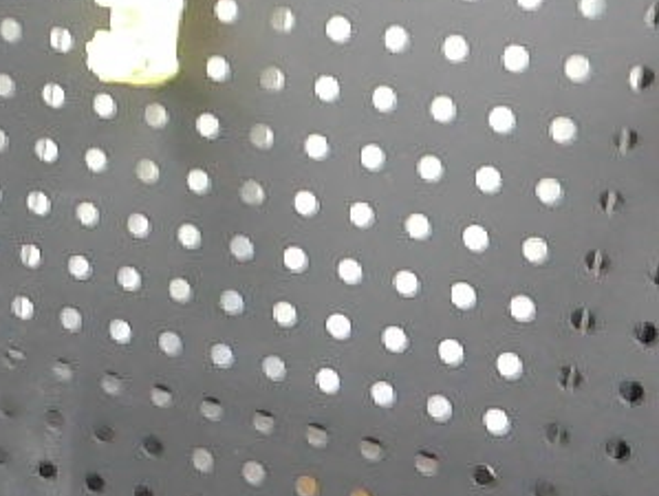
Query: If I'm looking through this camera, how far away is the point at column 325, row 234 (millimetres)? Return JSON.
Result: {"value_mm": 312}
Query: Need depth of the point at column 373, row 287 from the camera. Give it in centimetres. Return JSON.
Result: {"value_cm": 31.0}
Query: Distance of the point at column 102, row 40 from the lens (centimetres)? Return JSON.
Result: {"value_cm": 29.0}
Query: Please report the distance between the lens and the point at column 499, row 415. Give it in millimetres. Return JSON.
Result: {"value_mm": 310}
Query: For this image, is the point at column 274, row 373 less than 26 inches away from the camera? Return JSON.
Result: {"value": true}
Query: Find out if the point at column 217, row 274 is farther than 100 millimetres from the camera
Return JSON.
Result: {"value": true}
